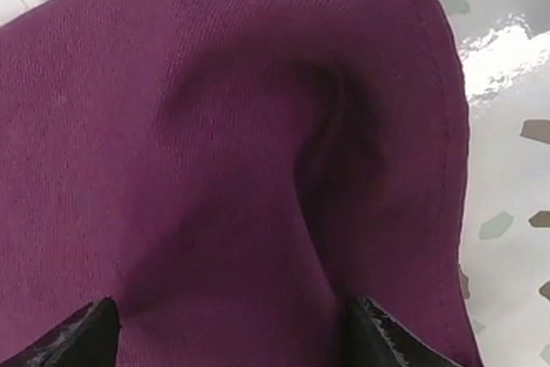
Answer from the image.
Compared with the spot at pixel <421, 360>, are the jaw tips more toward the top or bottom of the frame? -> The jaw tips are nearer the top of the frame than the spot at pixel <421, 360>.
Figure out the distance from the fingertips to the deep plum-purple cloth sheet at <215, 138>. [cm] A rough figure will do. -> Close to 4 centimetres.
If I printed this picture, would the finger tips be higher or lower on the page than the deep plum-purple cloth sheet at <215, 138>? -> In the picture, the finger tips appear lower than the deep plum-purple cloth sheet at <215, 138>.
